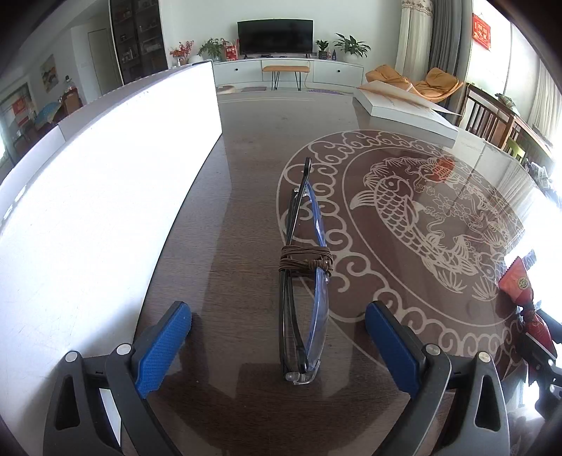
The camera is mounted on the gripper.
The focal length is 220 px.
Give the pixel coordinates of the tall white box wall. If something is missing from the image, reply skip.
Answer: (105, 196)
